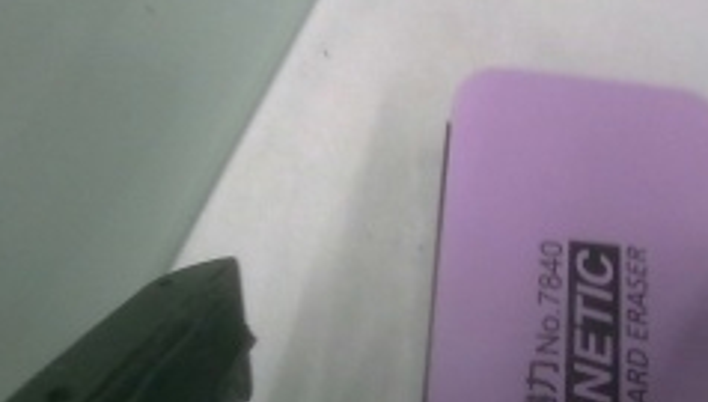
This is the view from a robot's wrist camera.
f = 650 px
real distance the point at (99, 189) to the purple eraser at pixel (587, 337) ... 8.5 cm.
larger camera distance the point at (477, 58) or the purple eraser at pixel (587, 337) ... The point at (477, 58).
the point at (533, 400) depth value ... 9.3 cm.
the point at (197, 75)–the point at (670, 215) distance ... 9.1 cm.
